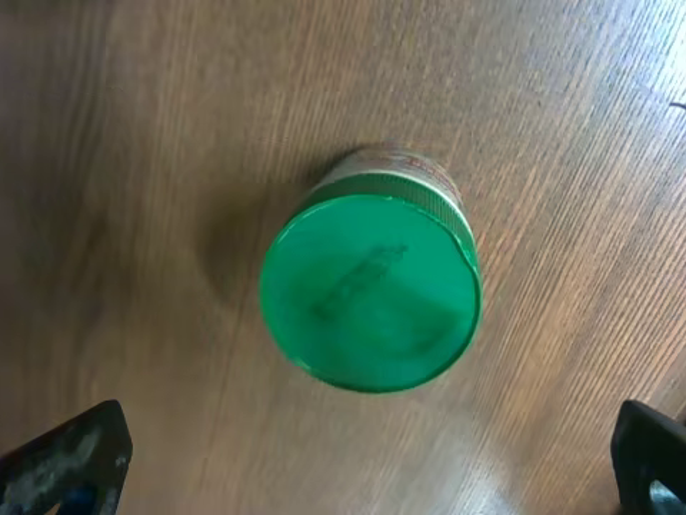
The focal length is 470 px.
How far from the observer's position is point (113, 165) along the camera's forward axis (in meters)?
0.223

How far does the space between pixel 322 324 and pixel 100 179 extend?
0.489 ft

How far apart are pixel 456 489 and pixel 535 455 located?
51 mm

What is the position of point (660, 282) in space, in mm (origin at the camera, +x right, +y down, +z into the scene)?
(146, 11, 202)

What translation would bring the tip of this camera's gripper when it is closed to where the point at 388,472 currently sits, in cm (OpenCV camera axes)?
(2.0, 9.2, 17.6)

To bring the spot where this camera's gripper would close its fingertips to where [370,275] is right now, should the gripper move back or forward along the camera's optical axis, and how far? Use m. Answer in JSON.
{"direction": "forward", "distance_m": 0.038}

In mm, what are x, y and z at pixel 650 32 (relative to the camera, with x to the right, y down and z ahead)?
(117, -86, 166)

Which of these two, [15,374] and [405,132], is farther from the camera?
[15,374]

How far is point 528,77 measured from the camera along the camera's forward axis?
180mm

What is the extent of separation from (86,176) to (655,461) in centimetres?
24.3

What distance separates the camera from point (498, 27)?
0.574ft

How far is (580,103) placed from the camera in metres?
0.180

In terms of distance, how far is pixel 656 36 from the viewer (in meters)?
0.167

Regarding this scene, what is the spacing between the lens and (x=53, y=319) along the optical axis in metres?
0.264

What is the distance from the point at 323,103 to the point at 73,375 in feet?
0.703

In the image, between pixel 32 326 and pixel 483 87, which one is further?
pixel 32 326

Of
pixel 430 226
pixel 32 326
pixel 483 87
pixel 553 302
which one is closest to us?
pixel 430 226

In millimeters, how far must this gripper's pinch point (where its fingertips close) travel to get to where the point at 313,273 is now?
52

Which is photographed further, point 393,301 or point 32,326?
point 32,326

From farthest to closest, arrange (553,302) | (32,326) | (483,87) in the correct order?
(32,326) > (553,302) > (483,87)

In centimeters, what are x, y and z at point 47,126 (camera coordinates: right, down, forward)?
(-13.5, -6.0, 22.1)

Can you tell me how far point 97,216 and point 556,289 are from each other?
0.735ft

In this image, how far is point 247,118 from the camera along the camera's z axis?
0.670ft

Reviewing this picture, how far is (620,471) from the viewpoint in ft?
0.270

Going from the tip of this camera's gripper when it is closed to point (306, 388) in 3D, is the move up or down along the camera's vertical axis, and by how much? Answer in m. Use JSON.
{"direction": "down", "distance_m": 0.037}

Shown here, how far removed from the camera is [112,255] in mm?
242

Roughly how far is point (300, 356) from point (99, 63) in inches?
6.23
